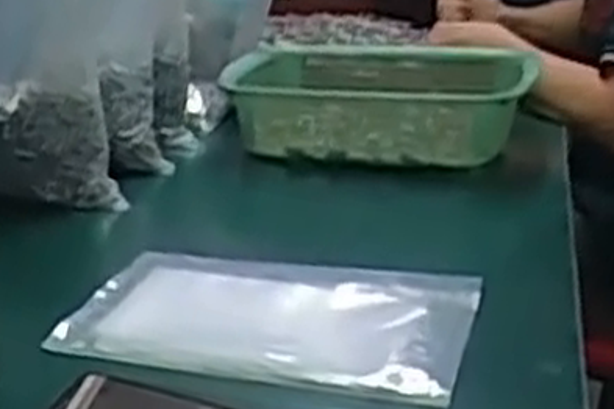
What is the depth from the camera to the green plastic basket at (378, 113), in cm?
122.8
